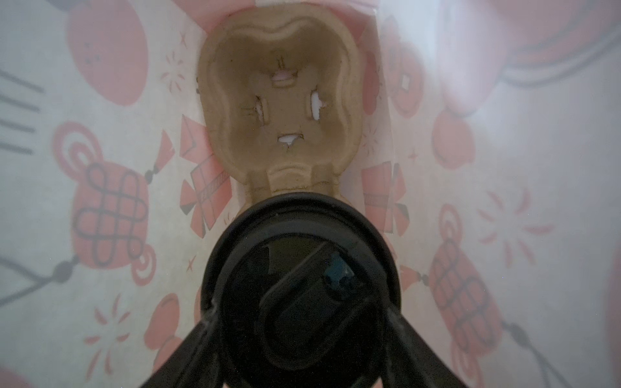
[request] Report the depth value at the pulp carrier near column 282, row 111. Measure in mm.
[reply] 169
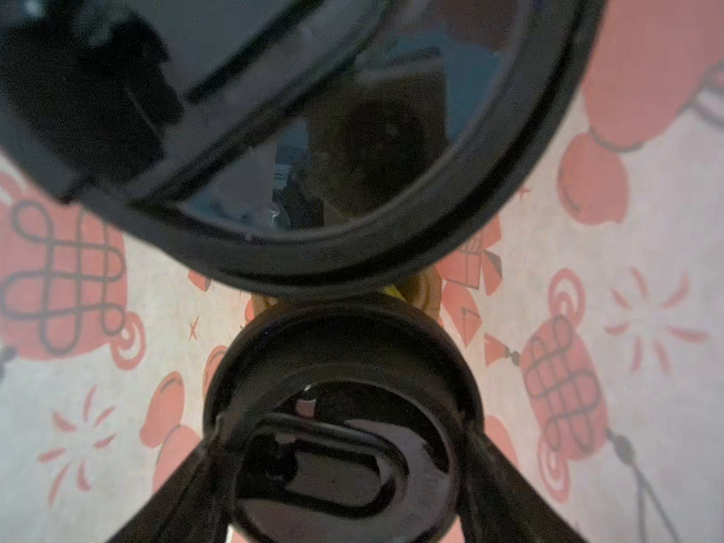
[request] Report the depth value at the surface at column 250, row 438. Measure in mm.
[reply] 75
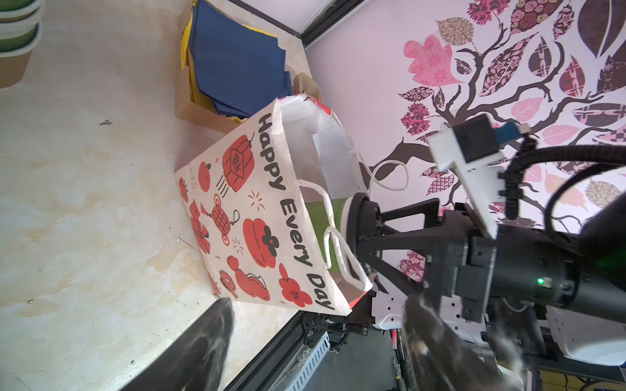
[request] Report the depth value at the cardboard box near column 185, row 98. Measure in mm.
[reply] 352
